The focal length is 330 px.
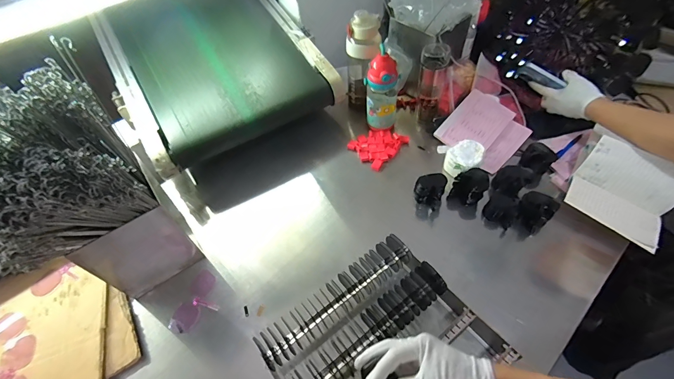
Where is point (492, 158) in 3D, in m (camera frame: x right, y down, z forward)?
(0.377, -0.075, 0.802)

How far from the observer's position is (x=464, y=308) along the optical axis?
0.552 m

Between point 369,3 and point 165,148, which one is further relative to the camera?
point 369,3

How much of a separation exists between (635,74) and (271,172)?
3.456ft

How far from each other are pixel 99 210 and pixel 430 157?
2.270 ft

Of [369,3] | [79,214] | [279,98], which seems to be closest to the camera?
[79,214]

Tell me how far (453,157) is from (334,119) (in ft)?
1.321

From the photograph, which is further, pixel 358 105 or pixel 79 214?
pixel 358 105

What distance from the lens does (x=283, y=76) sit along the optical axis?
819 millimetres

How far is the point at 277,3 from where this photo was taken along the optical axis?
3.140 feet

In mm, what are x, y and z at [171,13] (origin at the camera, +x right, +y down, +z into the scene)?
(-460, -488, 914)

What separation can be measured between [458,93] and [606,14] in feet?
1.499

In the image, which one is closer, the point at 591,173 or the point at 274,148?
the point at 591,173

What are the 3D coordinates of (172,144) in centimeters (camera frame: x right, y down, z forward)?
(-36.2, -9.9, 72.6)

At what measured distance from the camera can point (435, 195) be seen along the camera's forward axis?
68.1cm

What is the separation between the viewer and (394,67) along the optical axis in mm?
756

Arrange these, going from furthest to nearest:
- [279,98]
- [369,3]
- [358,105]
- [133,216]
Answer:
[369,3] > [358,105] > [279,98] > [133,216]

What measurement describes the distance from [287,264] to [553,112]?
2.497 ft

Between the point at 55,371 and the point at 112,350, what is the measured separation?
0.301 ft

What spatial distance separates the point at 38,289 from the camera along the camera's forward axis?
2.130 ft

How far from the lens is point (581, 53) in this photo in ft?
2.856

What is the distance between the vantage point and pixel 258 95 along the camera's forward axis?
0.793 m

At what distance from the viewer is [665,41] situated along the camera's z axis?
93.1 centimetres
